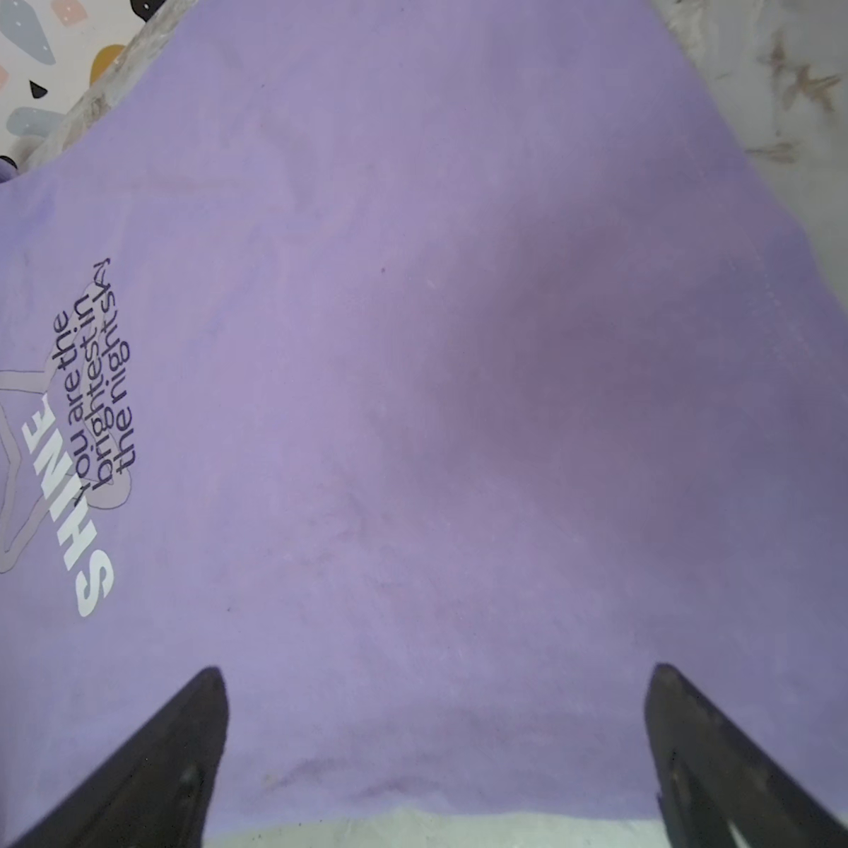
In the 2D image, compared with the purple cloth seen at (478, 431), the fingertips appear lower.
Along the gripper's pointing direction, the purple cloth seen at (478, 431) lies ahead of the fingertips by 10 cm.
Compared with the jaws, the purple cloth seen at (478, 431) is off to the right.
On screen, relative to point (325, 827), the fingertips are higher.
